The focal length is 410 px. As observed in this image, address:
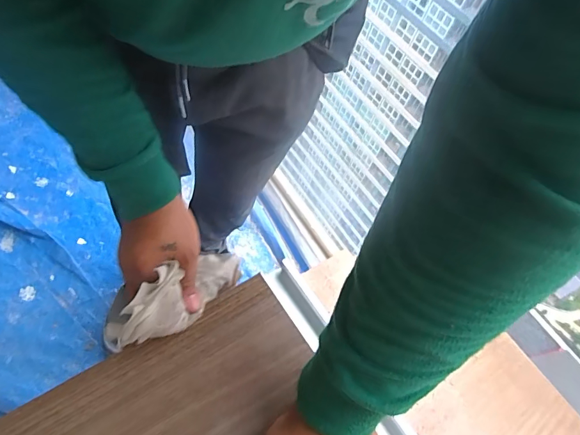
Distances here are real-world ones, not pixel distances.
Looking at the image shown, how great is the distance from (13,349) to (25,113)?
744 millimetres

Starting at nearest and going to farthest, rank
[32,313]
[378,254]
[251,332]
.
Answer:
[378,254]
[251,332]
[32,313]

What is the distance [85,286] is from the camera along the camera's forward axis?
3.335 ft

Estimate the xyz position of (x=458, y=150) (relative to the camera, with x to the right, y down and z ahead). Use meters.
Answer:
(0.080, -0.033, 0.218)

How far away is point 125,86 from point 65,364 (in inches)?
36.12

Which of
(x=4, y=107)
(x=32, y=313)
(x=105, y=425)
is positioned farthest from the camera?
(x=4, y=107)

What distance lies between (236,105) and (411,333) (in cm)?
35.0

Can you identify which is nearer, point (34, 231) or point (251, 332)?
point (251, 332)

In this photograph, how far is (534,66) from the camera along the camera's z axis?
172mm

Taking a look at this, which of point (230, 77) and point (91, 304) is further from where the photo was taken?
point (91, 304)

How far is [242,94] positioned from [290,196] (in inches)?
27.44

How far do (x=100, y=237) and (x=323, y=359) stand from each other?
959 millimetres

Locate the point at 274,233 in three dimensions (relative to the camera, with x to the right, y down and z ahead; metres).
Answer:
(-0.053, 0.046, 1.163)

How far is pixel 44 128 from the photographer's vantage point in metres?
1.207

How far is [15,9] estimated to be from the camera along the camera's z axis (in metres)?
0.260

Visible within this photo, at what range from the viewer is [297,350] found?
39.7cm

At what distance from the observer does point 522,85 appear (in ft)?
0.586

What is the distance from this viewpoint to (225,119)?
0.542 m

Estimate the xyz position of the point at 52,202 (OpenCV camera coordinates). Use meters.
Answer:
(-0.695, -0.045, 1.104)

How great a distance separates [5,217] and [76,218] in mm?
197

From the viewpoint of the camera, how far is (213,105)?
501 mm

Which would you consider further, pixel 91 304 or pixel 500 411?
pixel 91 304

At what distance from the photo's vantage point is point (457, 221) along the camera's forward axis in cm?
21.9
